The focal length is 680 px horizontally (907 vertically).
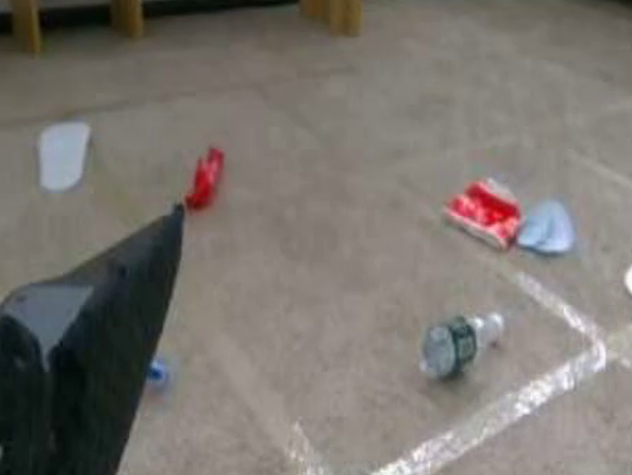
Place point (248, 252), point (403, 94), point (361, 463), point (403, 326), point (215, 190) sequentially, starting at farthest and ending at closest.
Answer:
point (403, 94) > point (215, 190) > point (248, 252) > point (403, 326) > point (361, 463)

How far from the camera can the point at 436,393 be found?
1.009 meters

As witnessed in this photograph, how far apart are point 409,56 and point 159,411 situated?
1.645m

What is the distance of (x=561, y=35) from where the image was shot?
9.095 feet

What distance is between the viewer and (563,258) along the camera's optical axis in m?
1.319

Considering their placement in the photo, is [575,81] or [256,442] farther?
[575,81]

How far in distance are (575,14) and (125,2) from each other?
196.8cm

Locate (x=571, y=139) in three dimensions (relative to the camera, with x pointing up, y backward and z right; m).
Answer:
(0.204, -1.842, 0.716)

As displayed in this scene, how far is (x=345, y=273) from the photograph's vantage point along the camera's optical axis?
126.9cm

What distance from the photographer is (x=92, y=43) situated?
2.320m

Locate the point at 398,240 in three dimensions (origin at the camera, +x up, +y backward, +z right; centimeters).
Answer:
(-0.4, -136.9, 17.2)

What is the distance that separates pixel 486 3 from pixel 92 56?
71.68 inches

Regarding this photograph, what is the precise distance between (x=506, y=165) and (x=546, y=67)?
844 millimetres

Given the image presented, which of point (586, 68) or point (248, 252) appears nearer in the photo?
point (248, 252)

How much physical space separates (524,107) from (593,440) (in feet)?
4.016

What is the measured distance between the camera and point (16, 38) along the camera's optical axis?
7.539ft

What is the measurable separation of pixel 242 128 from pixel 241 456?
987 millimetres

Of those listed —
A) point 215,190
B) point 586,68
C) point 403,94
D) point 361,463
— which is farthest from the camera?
point 586,68

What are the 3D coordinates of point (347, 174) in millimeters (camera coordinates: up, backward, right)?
(109, -1605, 81)

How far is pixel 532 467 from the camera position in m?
0.891

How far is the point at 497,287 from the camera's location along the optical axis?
1232 millimetres

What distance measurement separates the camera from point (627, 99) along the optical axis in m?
2.136

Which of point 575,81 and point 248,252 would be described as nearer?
point 248,252
